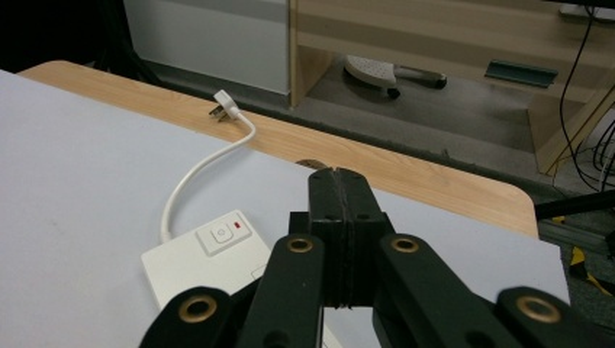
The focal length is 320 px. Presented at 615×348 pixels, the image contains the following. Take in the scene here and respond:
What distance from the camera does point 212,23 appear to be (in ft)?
4.708

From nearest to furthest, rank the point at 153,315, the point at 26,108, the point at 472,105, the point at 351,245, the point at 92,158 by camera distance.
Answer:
1. the point at 351,245
2. the point at 153,315
3. the point at 92,158
4. the point at 26,108
5. the point at 472,105

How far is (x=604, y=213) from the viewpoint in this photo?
1151 mm

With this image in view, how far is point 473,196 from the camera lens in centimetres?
35.9

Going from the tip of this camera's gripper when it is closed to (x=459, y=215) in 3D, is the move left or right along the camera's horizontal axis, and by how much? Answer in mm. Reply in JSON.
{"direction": "right", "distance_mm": 141}

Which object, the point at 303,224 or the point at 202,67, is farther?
the point at 202,67

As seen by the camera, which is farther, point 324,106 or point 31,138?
point 324,106

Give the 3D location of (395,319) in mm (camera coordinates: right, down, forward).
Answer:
(20, 32, 69)

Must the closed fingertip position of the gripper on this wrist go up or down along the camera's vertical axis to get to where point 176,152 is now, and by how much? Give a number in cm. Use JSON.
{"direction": "up", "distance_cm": 3.3}

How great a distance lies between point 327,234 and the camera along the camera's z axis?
0.260ft

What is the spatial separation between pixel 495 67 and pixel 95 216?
135.3cm

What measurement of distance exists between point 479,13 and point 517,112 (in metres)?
0.856

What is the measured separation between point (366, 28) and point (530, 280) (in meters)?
1.218

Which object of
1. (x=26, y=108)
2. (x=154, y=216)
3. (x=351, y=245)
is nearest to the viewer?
(x=351, y=245)

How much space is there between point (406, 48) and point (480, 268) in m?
1.184

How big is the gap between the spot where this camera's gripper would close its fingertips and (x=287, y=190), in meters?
0.213

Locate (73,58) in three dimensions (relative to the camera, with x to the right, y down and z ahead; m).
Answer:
(-0.919, -0.458, 1.231)

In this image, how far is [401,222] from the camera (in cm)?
29.8

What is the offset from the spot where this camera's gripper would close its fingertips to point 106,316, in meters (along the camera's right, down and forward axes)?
(-0.153, 0.094, 0.112)

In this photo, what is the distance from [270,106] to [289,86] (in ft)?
0.530

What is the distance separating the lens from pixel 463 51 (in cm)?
118.9

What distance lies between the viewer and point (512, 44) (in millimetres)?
1117

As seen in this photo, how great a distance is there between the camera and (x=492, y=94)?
6.074ft

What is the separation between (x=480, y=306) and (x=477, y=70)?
54.60 inches

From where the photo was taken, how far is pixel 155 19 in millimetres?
1514

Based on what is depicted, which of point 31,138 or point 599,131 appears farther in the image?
point 599,131

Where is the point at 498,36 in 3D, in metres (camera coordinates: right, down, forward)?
(0.689, -0.495, 1.120)
